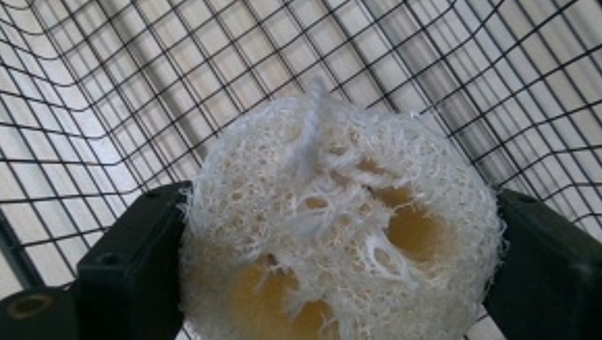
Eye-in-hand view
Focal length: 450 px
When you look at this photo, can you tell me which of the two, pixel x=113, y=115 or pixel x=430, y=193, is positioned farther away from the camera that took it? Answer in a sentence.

Pixel x=113, y=115 is farther.

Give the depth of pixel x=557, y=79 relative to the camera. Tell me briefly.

0.17 meters.

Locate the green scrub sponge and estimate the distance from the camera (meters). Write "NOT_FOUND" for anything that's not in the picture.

NOT_FOUND

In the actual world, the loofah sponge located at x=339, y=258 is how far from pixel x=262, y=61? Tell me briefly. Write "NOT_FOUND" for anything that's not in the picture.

~0.13 meters

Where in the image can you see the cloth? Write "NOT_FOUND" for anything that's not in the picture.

NOT_FOUND

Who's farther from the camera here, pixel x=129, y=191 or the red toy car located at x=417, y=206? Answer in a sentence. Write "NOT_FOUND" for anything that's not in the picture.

NOT_FOUND

